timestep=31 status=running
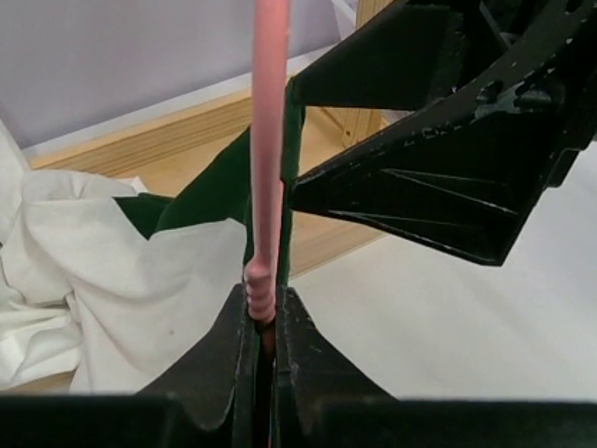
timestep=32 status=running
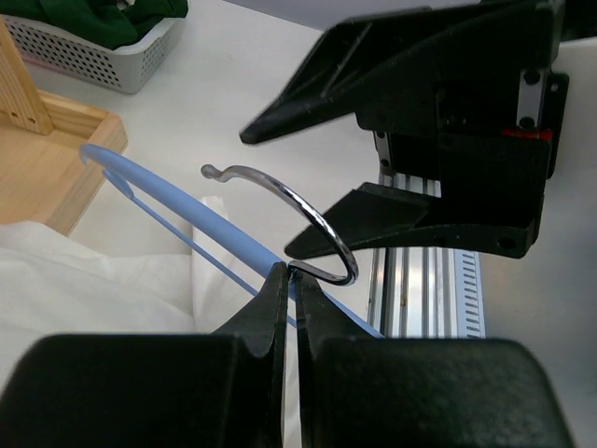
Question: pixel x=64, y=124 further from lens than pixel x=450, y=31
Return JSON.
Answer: {"answer": true}

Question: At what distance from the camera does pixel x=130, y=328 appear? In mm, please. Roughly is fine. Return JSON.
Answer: {"answer_mm": 365}

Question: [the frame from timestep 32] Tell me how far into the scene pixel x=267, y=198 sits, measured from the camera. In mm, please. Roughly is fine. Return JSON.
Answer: {"answer_mm": 507}

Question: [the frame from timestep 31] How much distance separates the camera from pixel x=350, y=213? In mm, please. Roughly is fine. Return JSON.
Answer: {"answer_mm": 210}

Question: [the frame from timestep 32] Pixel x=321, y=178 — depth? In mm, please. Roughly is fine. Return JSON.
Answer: {"answer_mm": 547}

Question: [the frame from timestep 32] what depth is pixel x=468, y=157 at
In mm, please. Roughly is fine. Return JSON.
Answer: {"answer_mm": 181}

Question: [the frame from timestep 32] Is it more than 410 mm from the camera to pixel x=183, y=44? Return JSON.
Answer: {"answer": true}

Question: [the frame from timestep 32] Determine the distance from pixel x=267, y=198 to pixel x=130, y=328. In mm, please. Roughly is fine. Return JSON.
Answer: {"answer_mm": 236}

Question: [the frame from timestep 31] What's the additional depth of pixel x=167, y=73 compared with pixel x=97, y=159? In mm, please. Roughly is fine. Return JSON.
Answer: {"answer_mm": 116}

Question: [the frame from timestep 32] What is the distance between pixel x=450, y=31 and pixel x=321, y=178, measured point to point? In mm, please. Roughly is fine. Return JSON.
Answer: {"answer_mm": 413}

